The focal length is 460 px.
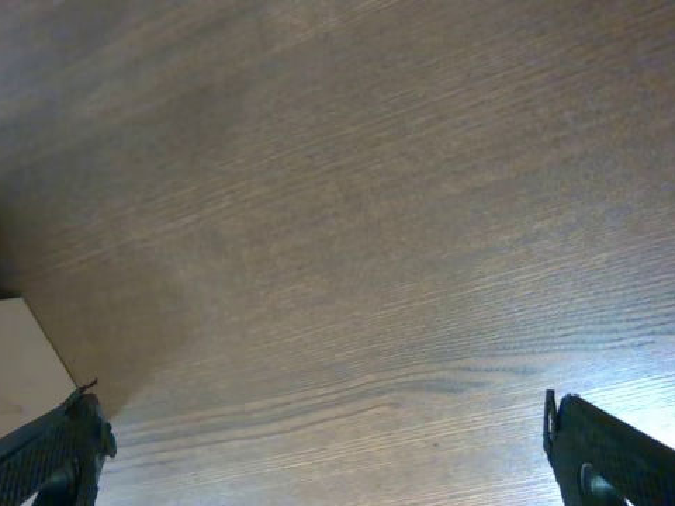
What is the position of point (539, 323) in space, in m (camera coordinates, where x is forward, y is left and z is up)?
(0.312, -0.137, -0.048)

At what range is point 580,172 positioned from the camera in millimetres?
304

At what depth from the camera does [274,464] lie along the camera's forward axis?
353mm

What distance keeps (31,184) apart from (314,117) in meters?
0.26

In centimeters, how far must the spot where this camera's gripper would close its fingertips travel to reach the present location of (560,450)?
4.7

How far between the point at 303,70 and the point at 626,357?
30.0cm

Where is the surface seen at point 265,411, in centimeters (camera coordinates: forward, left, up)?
(35.2, 5.6, -12.3)

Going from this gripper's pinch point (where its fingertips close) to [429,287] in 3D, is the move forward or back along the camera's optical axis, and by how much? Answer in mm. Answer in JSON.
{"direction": "forward", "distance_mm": 230}

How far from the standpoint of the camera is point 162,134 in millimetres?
360

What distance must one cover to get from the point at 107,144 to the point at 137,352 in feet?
0.57

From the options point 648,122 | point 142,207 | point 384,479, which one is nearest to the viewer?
point 648,122

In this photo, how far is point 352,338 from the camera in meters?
0.34

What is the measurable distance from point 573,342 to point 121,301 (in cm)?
34.4

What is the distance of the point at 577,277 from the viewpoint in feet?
1.01

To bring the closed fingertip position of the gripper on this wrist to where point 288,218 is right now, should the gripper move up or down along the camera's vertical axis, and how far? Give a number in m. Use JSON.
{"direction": "up", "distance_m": 0.060}

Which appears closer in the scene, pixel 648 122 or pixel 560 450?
pixel 560 450

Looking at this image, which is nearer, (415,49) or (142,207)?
(415,49)

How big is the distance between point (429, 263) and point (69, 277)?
0.30 m

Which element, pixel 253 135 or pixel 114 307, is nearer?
pixel 253 135

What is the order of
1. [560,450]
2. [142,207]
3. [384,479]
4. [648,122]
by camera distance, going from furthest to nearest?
1. [142,207]
2. [384,479]
3. [648,122]
4. [560,450]

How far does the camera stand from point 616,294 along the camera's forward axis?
0.30m

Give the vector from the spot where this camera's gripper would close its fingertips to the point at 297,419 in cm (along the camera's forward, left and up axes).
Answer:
(25.3, 2.9, -9.3)

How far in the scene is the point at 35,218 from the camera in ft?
1.27

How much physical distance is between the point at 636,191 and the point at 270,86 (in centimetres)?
26.3

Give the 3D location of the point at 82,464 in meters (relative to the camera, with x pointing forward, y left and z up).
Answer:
(0.085, 0.049, -0.040)

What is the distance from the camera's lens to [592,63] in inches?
11.79

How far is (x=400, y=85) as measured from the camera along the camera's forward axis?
0.32m
